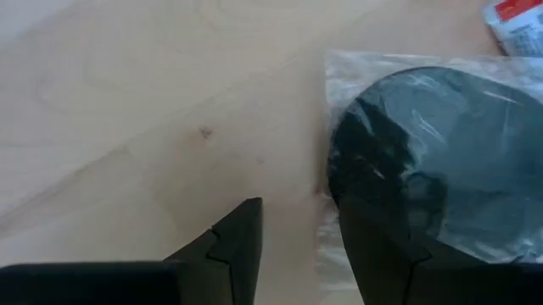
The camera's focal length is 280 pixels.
Checking: how far is pixel (x=428, y=254) from my camera right now?
[A] 61 mm
[B] 125 mm
[C] 30 mm
[D] 257 mm
A
Distance of pixel (x=328, y=100) from the lens?
[A] 250 mm
[B] 82 mm
[C] 173 mm
[D] 119 mm
D
camera to pixel (x=65, y=108) distance pls
[A] 95 mm
[B] 51 mm
A
What's the z-distance of pixel (x=381, y=143) from the camera?
[A] 188 mm
[B] 118 mm
[C] 46 mm
[D] 74 mm
B
